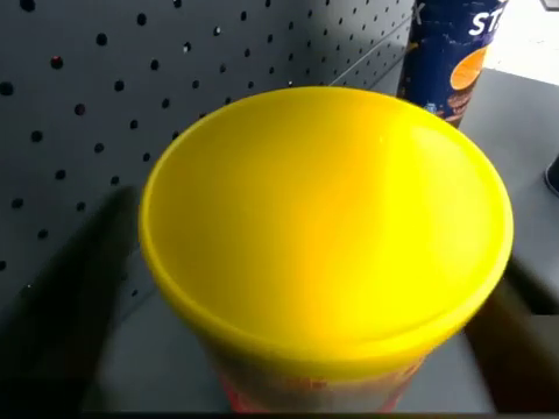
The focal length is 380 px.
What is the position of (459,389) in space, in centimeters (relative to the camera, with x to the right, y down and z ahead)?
(11.2, 11.3, 24.3)

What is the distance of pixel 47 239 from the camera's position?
0.712 ft

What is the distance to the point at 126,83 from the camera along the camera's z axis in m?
0.22

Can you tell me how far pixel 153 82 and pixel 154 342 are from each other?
0.18 meters

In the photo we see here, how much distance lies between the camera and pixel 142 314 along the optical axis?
0.29 metres

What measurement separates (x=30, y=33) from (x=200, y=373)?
22.3 centimetres

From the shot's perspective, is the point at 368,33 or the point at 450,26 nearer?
the point at 450,26

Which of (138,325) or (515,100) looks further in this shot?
(515,100)

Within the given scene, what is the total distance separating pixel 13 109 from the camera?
0.17 meters

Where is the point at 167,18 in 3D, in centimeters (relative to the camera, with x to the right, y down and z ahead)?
(-6.8, -11.6, 22.6)

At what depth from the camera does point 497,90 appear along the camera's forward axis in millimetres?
479

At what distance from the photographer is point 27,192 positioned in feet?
0.64

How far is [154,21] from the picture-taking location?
219 millimetres

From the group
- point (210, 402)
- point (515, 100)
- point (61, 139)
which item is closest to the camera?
point (61, 139)

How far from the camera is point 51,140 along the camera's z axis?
19.6cm

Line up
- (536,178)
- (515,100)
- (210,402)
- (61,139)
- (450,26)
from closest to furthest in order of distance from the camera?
1. (61,139)
2. (210,402)
3. (450,26)
4. (536,178)
5. (515,100)

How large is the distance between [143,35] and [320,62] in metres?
0.21

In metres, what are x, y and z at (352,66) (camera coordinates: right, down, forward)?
(0.081, -0.159, 0.435)

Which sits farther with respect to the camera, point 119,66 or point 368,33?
point 368,33

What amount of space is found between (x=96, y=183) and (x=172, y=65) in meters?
0.09

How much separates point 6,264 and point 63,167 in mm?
64

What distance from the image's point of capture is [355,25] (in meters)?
0.41

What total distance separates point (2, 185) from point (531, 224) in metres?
0.38
